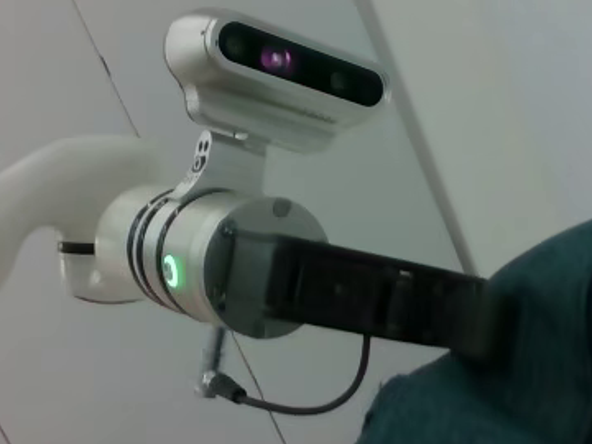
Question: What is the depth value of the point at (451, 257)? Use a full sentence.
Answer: The depth of the point at (451, 257) is 150.8 centimeters.

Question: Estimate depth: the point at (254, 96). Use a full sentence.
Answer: From where the picture was taken, the point at (254, 96) is about 40.9 centimeters away.

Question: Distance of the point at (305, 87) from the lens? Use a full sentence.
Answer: Along the camera's viewing axis, the point at (305, 87) is 40.9 centimeters out.

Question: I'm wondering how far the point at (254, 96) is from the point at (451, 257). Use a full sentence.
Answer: The point at (451, 257) and the point at (254, 96) are 113.3 centimeters apart.

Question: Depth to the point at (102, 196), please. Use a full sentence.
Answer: The camera sees the point at (102, 196) at a depth of 49.3 centimeters.

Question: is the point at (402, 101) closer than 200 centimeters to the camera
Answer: Yes.

